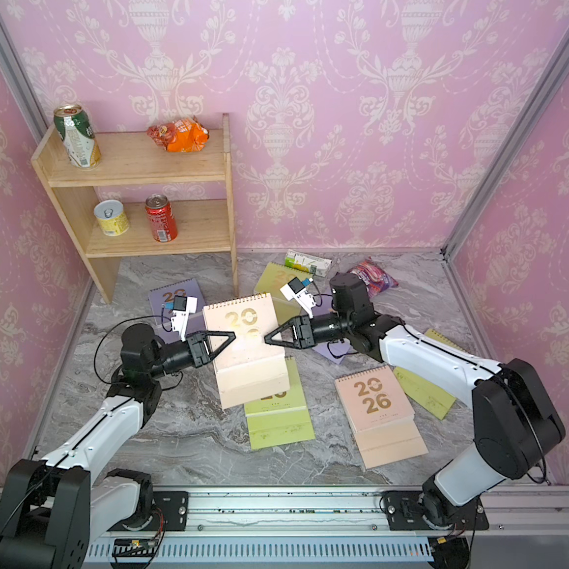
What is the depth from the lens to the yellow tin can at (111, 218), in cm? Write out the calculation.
Edges: (111, 199), (111, 236)
True span ~ 9.9 cm
Span in pixels = 236 - 199 = 37 px
Focal length ~ 360 px
Distance from the camera = focal length * true span / span in pixels = 360 * 9.9 / 37 = 96.3 cm
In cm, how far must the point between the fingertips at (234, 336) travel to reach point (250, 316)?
5.4
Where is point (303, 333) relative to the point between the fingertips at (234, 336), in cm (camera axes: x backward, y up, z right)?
5.3, 1.4, 13.9
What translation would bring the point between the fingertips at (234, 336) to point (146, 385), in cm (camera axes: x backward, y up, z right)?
10.8, -7.3, -15.2
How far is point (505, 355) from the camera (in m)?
1.000
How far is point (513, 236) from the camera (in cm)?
97.4
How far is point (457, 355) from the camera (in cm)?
53.1
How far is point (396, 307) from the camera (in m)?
1.091
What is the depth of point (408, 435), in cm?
85.3
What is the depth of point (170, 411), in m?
0.893
